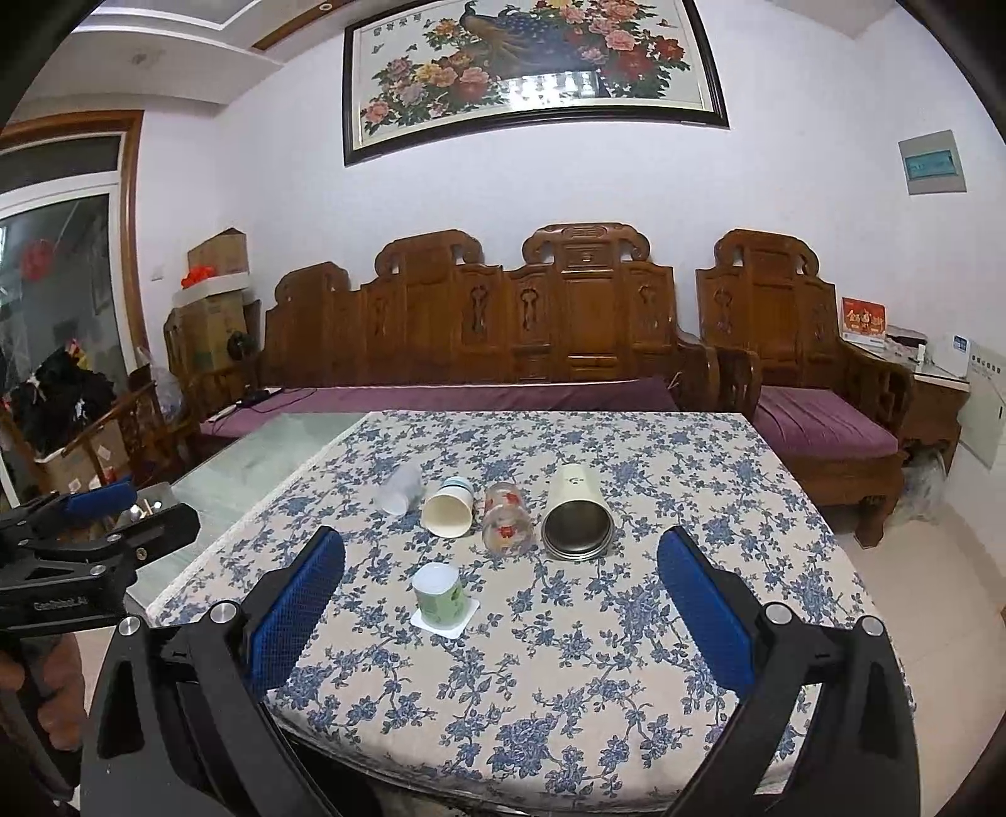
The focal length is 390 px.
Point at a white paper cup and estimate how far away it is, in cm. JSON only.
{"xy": [448, 517], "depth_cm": 53.0}
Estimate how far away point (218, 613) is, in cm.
6.3
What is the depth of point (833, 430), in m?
0.84
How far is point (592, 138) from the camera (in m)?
1.28
